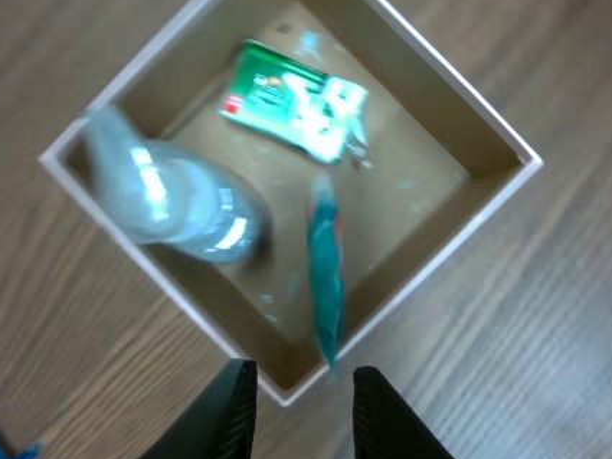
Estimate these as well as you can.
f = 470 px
(1) Determine if the end effector, advanced 50 mm along its pointing direction, would still be short of the bottle located at (176, 202).
Solution: yes
(2) What lateral offset separates the bottle located at (176, 202) from the gripper's fingertips?
Solution: Roughly 50 mm left.
